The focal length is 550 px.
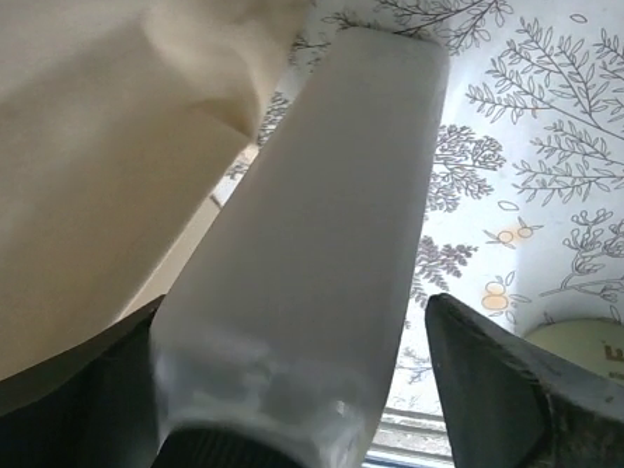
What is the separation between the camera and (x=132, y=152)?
18.0 cm

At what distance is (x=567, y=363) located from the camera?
9.5cm

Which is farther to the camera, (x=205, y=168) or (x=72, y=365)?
(x=205, y=168)

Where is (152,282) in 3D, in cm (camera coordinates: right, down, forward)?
(-5.2, 1.6, 17.7)

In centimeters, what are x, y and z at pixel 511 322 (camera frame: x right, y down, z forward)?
(10.6, 4.7, 29.1)

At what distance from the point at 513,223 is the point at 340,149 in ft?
0.436

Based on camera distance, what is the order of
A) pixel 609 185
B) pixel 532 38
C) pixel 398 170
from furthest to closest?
1. pixel 609 185
2. pixel 532 38
3. pixel 398 170

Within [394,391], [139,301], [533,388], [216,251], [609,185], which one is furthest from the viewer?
[394,391]

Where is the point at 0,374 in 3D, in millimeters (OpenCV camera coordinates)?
(-77, 35, 133)

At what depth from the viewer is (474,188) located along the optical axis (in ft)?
0.813

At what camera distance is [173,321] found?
108 mm

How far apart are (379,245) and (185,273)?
0.045 metres

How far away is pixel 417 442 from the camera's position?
1.253 ft

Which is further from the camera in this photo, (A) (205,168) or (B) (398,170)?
(A) (205,168)

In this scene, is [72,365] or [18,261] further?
[18,261]

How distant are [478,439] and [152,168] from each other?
135mm

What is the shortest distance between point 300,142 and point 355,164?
17 mm

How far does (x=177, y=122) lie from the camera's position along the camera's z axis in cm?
20.3

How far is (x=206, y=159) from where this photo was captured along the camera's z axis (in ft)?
0.689

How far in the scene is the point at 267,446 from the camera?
0.344 ft

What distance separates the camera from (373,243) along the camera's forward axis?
131 mm

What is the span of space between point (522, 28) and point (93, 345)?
182 millimetres
